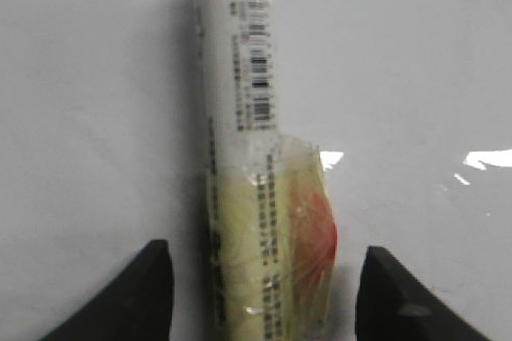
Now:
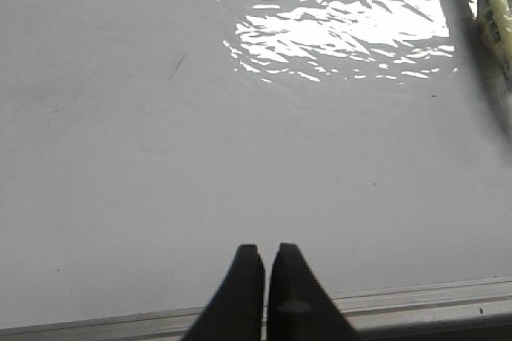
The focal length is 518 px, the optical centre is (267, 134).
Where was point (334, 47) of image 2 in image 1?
out of view
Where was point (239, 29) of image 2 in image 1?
out of view
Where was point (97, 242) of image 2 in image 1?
out of view
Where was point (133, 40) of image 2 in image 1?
out of view
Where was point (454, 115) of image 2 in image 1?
out of view
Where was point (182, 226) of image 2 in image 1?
out of view
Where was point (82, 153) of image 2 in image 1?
out of view
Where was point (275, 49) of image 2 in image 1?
out of view
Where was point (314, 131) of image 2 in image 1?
out of view
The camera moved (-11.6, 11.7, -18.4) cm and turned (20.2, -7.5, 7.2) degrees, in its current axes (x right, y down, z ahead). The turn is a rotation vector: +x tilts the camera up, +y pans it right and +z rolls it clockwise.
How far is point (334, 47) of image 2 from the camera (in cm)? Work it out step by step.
Match in image 1: out of view, so can't triangulate
Depth by eye ≈ 30.4 cm
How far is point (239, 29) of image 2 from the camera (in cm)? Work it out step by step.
Match in image 1: out of view, so can't triangulate
Depth by eye ≈ 30.2 cm
